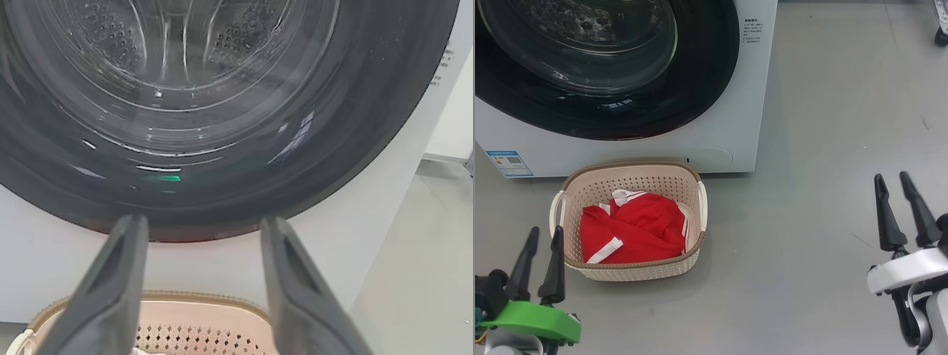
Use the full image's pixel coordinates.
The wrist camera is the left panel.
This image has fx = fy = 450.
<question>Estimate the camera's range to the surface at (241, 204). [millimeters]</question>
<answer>441</answer>
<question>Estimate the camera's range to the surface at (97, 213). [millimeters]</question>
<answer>440</answer>
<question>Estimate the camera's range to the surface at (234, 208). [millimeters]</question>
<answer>447</answer>
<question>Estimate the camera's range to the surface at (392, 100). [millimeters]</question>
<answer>382</answer>
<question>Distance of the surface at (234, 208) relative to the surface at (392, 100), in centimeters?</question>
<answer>17.4</answer>
